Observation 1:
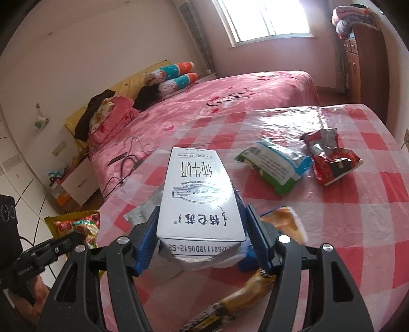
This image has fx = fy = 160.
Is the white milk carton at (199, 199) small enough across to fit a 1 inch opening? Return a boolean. False
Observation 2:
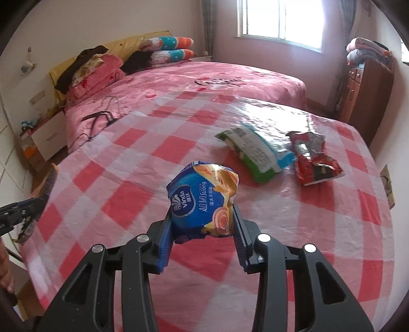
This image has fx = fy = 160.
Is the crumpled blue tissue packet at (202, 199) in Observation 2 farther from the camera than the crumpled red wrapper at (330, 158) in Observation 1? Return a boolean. False
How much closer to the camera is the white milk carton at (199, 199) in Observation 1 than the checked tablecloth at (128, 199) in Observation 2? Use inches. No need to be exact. 3 inches
